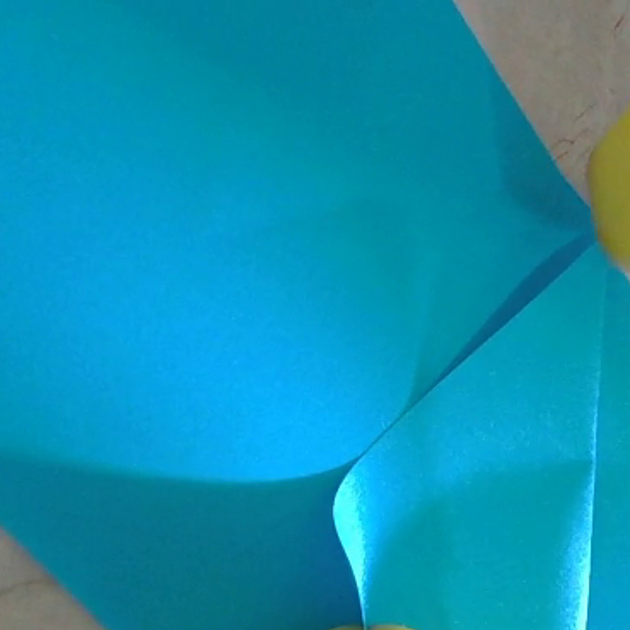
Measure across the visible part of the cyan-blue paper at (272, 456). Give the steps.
Real size ≈ 9.2 cm
Opposite edges: (108, 625), (555, 169)
Apparent size = sqrt((555 - 108)^2 + (625 - 169)^2) = 639 px
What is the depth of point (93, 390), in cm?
8.1
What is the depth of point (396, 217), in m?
0.096
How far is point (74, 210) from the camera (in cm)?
8.1
